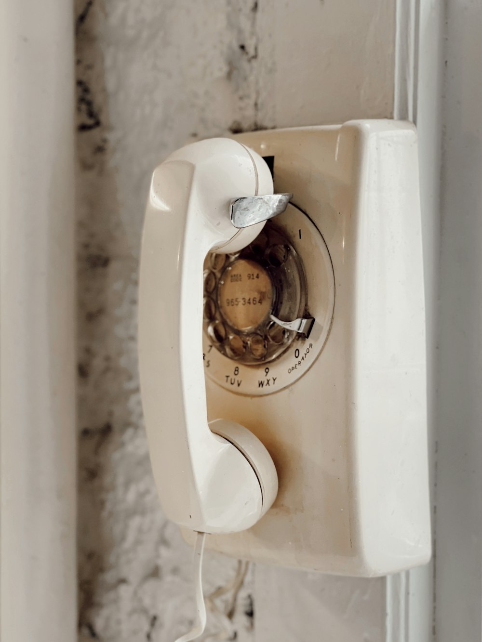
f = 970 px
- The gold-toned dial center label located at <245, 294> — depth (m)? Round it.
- 0.49 m
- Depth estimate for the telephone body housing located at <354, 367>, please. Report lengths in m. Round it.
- 0.45 m
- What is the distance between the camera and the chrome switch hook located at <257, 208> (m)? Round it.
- 0.45 m
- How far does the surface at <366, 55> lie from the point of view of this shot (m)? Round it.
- 0.49 m
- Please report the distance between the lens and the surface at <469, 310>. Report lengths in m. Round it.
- 0.51 m
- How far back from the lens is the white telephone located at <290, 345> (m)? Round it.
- 0.48 m
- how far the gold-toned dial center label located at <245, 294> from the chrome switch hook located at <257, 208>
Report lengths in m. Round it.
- 0.05 m
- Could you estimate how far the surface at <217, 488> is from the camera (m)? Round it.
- 0.46 m
